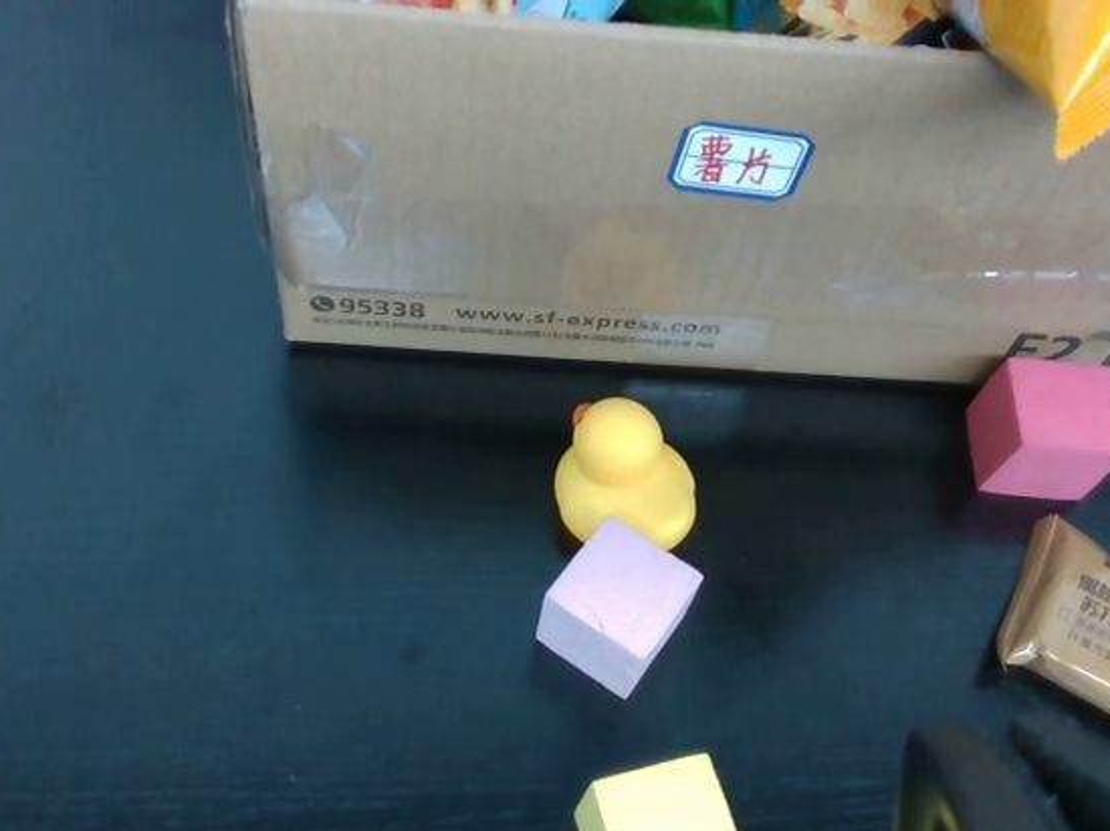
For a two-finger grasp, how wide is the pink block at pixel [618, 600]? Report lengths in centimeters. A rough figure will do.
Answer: 4
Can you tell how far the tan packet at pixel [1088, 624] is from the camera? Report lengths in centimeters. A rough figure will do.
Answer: 42
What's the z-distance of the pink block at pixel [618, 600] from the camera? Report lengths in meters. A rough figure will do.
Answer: 0.38
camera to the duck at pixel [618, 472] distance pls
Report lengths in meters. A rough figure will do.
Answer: 0.41
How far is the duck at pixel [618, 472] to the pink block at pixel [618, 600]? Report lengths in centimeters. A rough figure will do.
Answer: 5
